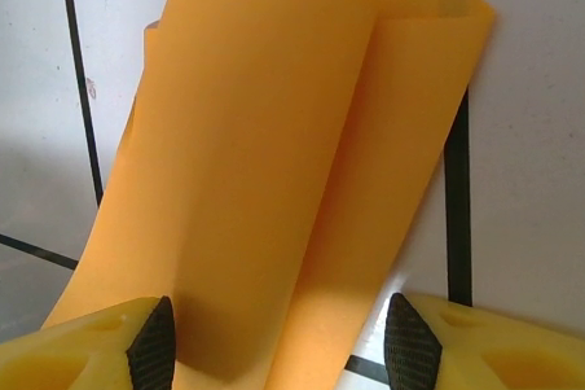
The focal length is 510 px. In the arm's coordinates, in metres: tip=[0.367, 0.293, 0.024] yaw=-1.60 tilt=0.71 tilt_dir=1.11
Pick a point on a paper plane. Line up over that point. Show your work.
Paper plane: at (272, 180)
Where the gripper would land: (288, 316)
Error right in the image: about -0.002 m
Error up in the image: about 0.027 m
Image right, in the arm's axes = (cos(yaw), sin(yaw)) = (cos(-1.60), sin(-1.60)) = (-0.029, -1.000)
Image up, in the arm's axes = (-sin(yaw), cos(yaw)) = (1.000, -0.029)
Move = error right * image right + error up * image up = -0.002 * (-0.029, -1.000) + 0.027 * (1.000, -0.029) = (0.027, 0.001) m
New position = tip + move = (0.367, 0.293) + (0.027, 0.001) = (0.394, 0.294) m
Length of the move = sqrt(0.027^2 + 0.001^2) = 0.027 m
Lined up to begin with (within 0.02 m)? 0.027 >= 0.02, so no
